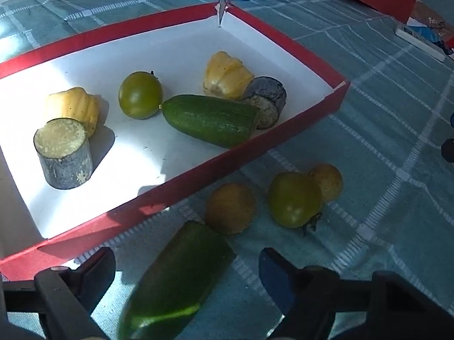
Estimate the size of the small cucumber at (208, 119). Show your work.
Actual size ≈ 6.8 cm
Edge pixels: (162, 110), (254, 129)
Size in the image = √((254 - 162)² + (129 - 110)²) = 94 px
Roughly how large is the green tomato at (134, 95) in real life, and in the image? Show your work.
Actual size ≈ 3.3 cm
Edge pixels: (118, 95), (162, 95)
Size in the image = 162 - 118 = 44 px
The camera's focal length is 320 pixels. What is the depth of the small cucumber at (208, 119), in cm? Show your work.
Distance = focal length · actual size / size in the image = 320 · 6.8 / 94 = 23.1 cm
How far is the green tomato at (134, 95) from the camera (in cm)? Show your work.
Distance = focal length · actual size / size in the image = 320 · 3.3 / 44 = 24.0 cm
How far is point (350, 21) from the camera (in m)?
0.495
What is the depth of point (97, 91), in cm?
26.7
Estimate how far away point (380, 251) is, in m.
0.190
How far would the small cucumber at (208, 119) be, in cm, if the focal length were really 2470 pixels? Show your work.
Distance = focal length · actual size / size in the image = 2470 · 6.8 / 94 = 178.7 cm
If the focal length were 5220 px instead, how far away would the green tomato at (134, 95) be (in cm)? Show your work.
Distance = focal length · actual size / size in the image = 5220 · 3.3 / 44 = 391.5 cm
